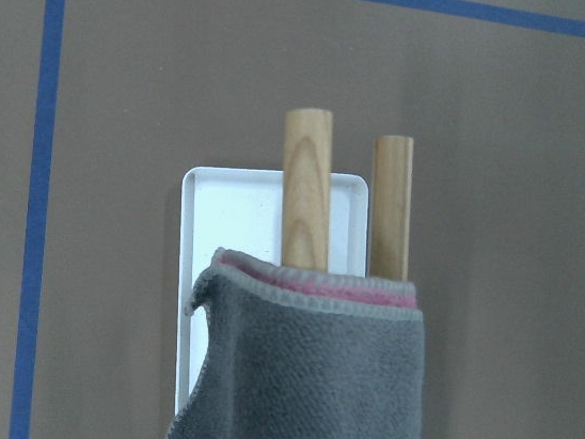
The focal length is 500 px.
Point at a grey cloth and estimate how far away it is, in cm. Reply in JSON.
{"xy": [301, 410], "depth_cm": 14.3}
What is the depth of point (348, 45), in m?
0.289
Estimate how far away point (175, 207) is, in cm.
27.5
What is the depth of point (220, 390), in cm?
16.3
